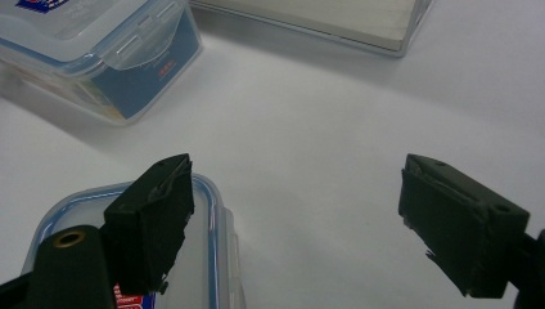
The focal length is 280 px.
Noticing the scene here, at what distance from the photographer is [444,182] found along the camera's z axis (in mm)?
75

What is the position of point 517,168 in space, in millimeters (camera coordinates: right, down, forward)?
(151, 9, 171)

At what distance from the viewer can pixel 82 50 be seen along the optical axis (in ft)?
0.605

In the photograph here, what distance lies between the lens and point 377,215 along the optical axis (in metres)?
0.168

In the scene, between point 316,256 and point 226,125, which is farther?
point 226,125

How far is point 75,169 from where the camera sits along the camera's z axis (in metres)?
0.218

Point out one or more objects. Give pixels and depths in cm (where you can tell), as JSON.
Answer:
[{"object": "large container", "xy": [103, 53], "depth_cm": 18.5}, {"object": "small container", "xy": [199, 258]}]

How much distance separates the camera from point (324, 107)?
215 millimetres

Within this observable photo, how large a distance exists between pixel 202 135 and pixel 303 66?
10.5cm

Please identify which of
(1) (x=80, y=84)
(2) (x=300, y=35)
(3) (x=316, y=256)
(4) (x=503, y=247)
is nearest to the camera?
(4) (x=503, y=247)

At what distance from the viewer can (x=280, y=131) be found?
0.686 feet

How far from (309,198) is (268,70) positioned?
12.4 centimetres

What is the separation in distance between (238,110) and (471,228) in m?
0.185

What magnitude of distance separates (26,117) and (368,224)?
307 mm

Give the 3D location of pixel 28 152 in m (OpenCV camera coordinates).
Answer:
(-0.204, -0.001, 0.233)

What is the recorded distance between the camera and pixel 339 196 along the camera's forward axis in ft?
0.581

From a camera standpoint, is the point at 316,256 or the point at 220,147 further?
the point at 220,147

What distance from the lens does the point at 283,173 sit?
191mm
